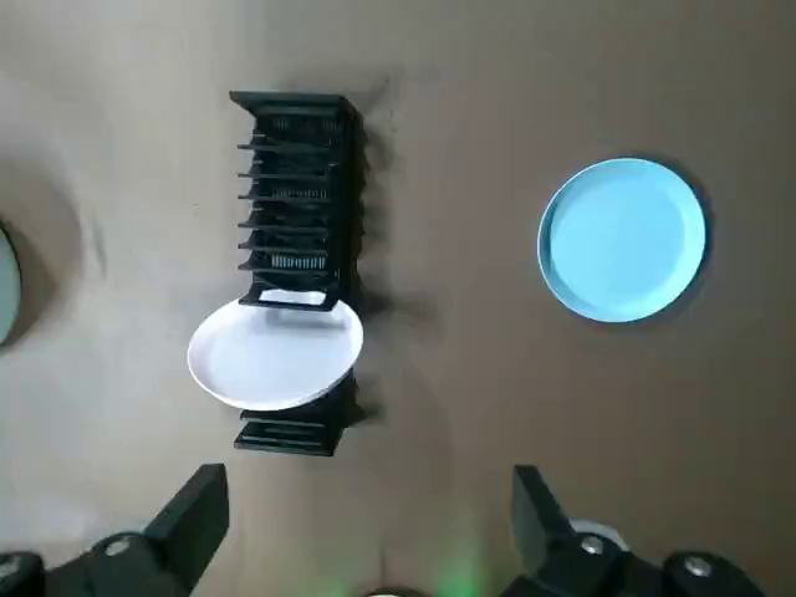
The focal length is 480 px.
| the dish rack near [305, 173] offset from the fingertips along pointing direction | 0.402 metres. |
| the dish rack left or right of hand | Left. |
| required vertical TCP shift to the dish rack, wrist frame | 0.151 metres up. |
